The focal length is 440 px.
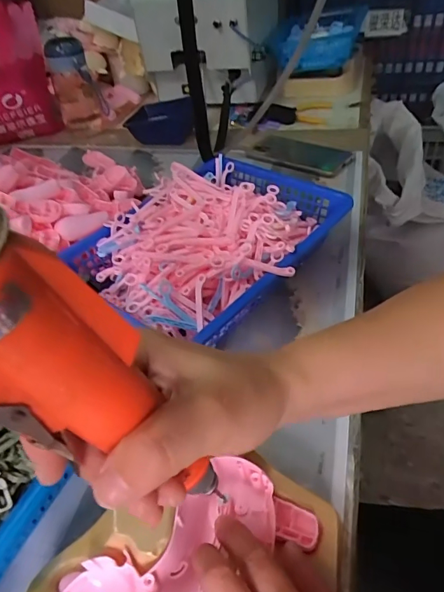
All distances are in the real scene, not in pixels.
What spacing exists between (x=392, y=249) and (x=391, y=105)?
37.5 cm

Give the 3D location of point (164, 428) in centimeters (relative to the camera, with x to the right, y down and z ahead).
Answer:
(-2.1, 4.9, 16.2)

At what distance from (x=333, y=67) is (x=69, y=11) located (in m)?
0.72

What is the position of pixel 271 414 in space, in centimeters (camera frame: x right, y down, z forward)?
(2.2, 5.3, 19.6)

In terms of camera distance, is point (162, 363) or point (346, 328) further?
point (346, 328)

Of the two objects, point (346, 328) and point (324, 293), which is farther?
point (324, 293)

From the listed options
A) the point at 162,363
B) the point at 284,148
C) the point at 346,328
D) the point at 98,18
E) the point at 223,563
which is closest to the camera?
the point at 162,363

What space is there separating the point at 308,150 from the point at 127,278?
41.3 cm

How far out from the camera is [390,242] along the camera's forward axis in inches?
46.56

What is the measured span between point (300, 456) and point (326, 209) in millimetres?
295

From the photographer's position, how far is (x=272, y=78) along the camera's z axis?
87.5cm

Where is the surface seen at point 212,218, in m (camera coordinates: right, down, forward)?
(-0.009, -0.080, 0.453)

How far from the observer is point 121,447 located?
16.2 cm

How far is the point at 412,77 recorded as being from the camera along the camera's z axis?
1256mm

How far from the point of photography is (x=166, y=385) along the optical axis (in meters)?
0.19

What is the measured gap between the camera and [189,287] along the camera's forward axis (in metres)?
0.42

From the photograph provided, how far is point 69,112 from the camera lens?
0.83 meters

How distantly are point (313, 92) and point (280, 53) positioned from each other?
3.75 inches

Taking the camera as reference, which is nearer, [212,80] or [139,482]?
[139,482]

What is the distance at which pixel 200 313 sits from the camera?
1.376ft

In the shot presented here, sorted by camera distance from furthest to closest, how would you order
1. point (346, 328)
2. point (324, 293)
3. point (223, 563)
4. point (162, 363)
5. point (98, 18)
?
point (98, 18) → point (324, 293) → point (346, 328) → point (223, 563) → point (162, 363)

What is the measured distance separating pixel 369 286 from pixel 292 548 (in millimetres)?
1154

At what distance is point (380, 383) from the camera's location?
0.827 feet
